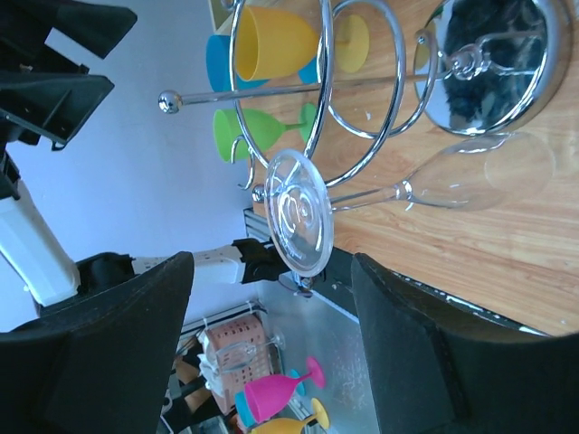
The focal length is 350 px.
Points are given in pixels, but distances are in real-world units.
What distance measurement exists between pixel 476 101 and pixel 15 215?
537mm

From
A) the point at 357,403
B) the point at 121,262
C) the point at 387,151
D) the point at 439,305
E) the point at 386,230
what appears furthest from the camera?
the point at 357,403

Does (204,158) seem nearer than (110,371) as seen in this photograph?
No

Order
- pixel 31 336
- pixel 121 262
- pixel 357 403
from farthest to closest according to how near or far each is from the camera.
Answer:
pixel 357 403, pixel 121 262, pixel 31 336

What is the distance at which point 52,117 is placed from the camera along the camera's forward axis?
0.316 m

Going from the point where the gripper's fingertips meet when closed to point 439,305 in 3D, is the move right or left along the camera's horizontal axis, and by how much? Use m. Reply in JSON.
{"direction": "right", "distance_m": 0.045}

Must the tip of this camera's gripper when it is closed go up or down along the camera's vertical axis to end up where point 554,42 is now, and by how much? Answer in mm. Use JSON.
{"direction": "up", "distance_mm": 157}

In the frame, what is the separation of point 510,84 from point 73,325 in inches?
14.37

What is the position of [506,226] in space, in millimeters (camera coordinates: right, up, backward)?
(226, -12, -359)

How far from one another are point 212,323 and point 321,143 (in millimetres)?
685

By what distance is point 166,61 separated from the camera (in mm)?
859

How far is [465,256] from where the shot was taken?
410mm

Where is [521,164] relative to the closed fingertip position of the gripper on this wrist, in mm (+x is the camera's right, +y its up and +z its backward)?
(222, 66, -171)

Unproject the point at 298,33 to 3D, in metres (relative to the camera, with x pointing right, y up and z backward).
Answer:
(0.014, 0.216, -0.418)

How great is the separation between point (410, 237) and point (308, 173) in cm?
35.3

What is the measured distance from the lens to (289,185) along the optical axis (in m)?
0.198

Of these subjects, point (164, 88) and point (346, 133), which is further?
point (164, 88)

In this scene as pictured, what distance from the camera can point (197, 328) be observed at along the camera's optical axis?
3.387 ft

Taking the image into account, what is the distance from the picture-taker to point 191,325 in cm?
101.9

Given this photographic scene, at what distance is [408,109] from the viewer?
0.436m

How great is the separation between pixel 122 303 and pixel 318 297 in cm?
68.5

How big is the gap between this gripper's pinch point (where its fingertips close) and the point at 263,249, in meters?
0.565

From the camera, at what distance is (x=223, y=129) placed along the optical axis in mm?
582

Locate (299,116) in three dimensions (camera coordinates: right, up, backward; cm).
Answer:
(2.4, 18.4, -65.6)

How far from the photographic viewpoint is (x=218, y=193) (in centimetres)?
98.7

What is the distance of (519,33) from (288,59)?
236 mm
